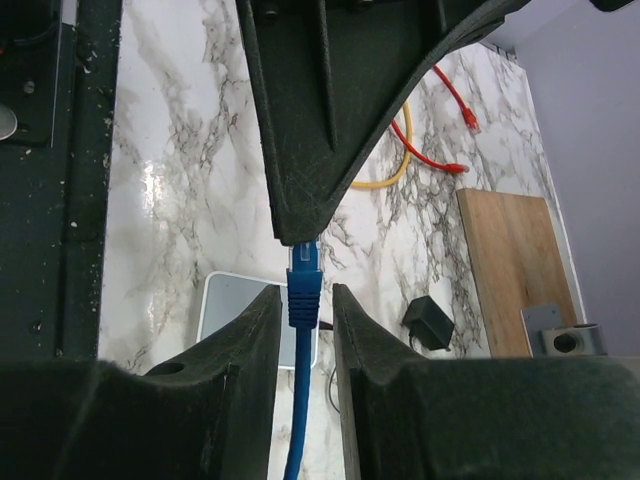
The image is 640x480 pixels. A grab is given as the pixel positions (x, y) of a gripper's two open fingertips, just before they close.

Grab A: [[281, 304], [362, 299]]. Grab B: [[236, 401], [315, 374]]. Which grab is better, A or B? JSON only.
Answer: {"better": "B", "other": "misses"}

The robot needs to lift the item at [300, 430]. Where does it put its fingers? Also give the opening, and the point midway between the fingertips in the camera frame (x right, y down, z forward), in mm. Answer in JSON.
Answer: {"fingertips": [[245, 399], [311, 387]], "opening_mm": 32, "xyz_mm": [-18, 66, 171]}

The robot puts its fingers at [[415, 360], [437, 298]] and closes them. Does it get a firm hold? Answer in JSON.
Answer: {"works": true}

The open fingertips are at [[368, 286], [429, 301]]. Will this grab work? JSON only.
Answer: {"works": false, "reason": "slips"}

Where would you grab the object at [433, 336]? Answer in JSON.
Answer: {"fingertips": [[405, 350], [433, 292]]}

